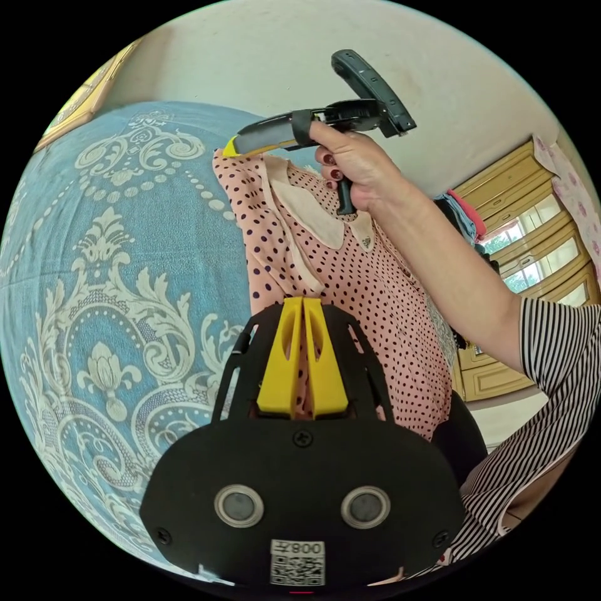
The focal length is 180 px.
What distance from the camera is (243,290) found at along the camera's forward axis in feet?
0.610

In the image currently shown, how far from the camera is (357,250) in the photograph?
1.161 ft

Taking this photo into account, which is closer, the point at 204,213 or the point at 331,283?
the point at 204,213

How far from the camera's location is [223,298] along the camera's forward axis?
0.561 ft

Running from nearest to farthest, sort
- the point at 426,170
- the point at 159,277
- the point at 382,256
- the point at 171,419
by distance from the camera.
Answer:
the point at 171,419
the point at 159,277
the point at 382,256
the point at 426,170

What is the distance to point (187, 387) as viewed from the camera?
0.405 feet

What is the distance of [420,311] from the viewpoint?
436 mm

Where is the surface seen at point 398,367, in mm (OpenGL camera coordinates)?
(180, -116, -288)

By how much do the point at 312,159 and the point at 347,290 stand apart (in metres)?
0.434

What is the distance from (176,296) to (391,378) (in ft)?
1.090

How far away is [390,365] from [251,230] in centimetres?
29.8

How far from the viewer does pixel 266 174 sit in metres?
0.243

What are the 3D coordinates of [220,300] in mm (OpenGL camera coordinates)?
(-84, 5, -168)

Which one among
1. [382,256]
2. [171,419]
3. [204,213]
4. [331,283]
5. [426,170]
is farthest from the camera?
[426,170]

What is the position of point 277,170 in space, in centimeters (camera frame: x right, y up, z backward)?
(-4.8, 26.1, -27.9)

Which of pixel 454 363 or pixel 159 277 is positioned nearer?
pixel 159 277

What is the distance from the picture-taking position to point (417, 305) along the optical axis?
43.5 centimetres

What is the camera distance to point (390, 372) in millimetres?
264

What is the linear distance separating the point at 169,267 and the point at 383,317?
335 millimetres

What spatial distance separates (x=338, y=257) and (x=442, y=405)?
51.8 cm

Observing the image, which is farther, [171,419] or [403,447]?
[171,419]

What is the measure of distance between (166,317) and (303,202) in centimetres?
28.6

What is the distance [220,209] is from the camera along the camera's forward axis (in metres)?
0.201
